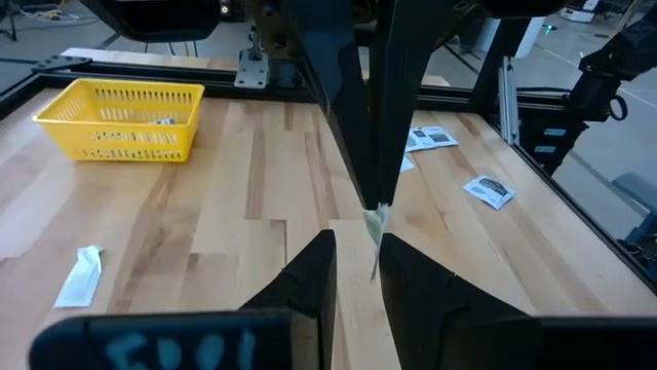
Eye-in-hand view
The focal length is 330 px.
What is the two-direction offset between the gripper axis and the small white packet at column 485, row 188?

right: 18.8cm, down: 9.2cm

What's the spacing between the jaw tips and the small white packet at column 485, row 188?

approximately 37.3cm

